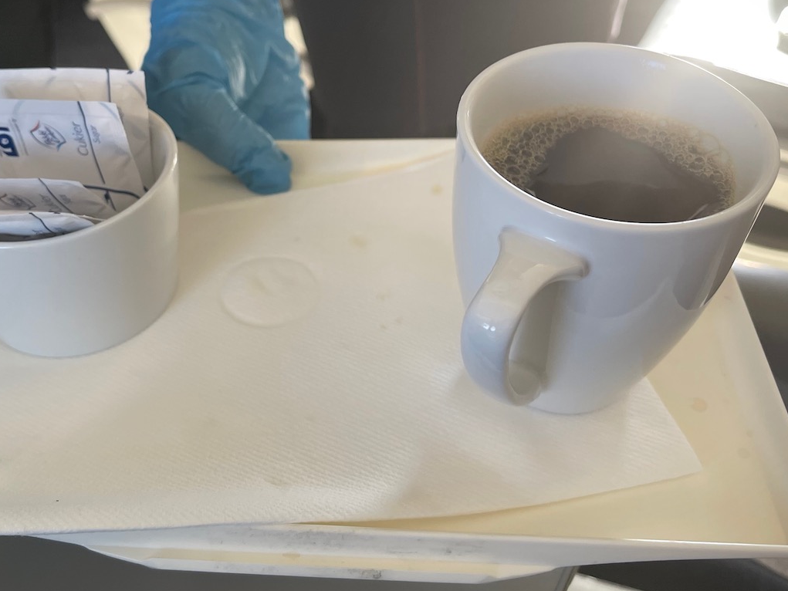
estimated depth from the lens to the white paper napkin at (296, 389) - 25.3 cm
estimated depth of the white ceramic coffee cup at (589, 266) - 20.2 cm
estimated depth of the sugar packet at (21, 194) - 24.4 cm
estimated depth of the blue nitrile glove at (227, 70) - 35.8 cm
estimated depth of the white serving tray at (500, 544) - 22.1 cm
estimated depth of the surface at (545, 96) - 25.8 cm
